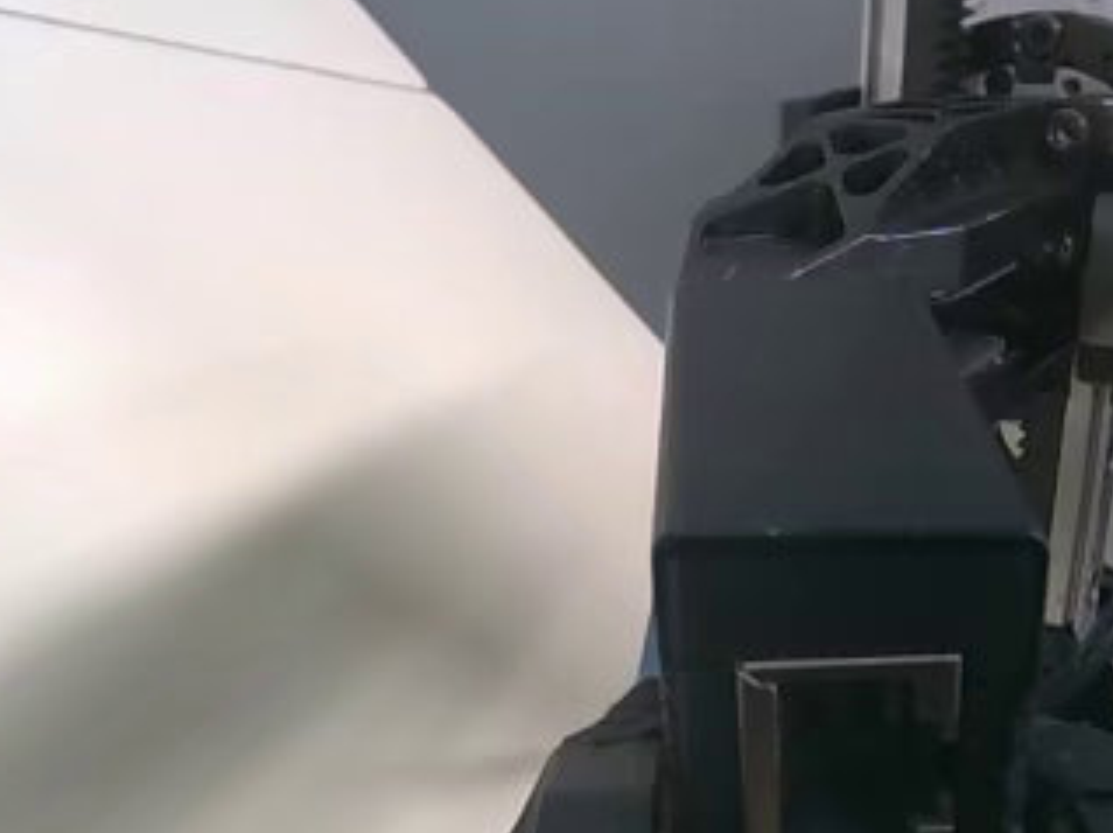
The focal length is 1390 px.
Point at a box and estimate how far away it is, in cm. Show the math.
Position in the image: (848, 796)
Edges: (670, 771), (1009, 771)
Size in the image = 1009 - 670 = 339 px
Physical size ~ 1.8 cm
Depth = focal length * physical size / size in the image = 1390 * 1.8 / 339 = 7.4 cm
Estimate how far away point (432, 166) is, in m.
0.580
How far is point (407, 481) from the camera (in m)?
0.384
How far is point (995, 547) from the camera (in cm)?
7.1
